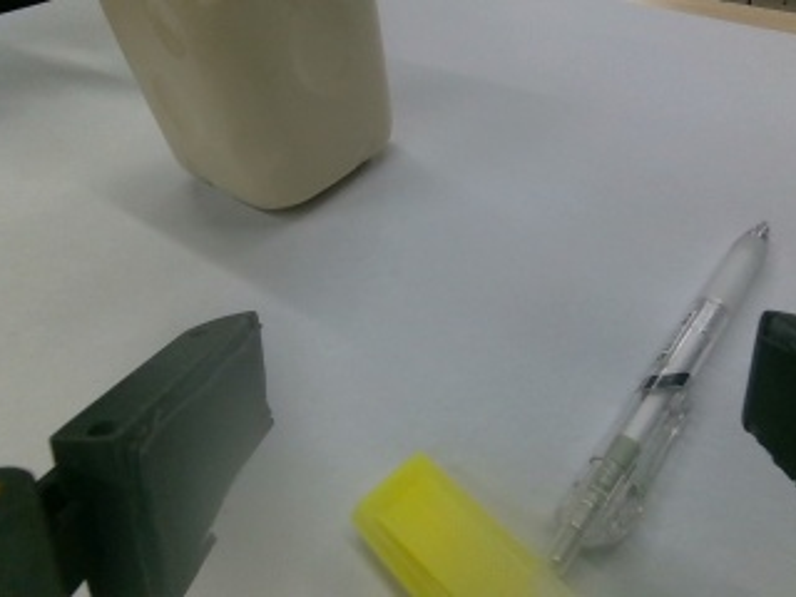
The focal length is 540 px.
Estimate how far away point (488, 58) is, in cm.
32.5
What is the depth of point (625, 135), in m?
0.255
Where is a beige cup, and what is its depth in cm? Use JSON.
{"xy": [257, 70], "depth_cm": 17.9}
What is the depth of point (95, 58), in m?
0.362
